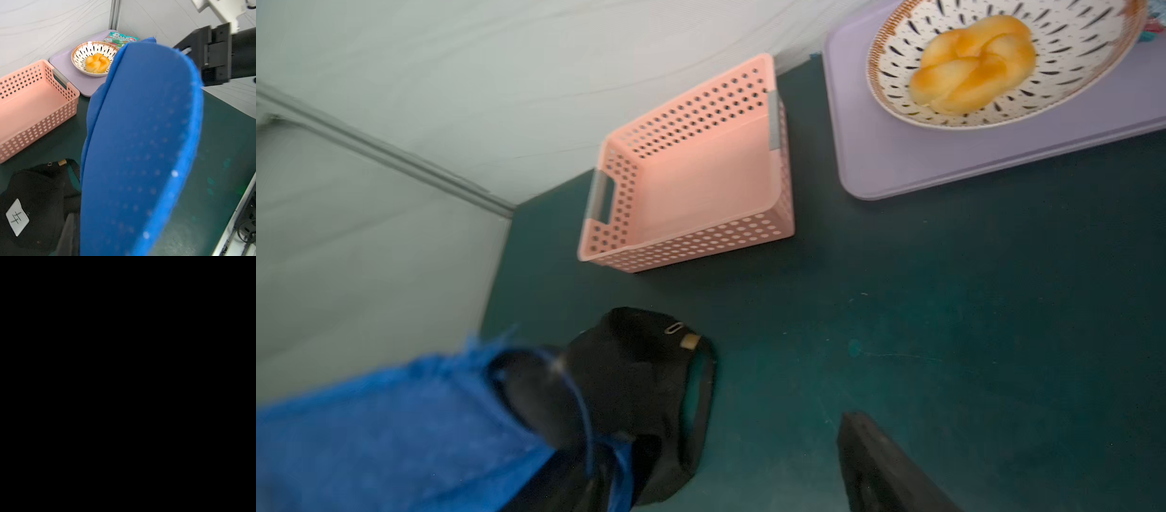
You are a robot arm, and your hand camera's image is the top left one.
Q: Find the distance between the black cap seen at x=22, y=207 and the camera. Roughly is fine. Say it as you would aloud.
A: twenty-eight centimetres
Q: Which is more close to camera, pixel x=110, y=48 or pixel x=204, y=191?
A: pixel x=204, y=191
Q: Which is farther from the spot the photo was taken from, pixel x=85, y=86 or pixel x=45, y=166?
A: pixel x=85, y=86
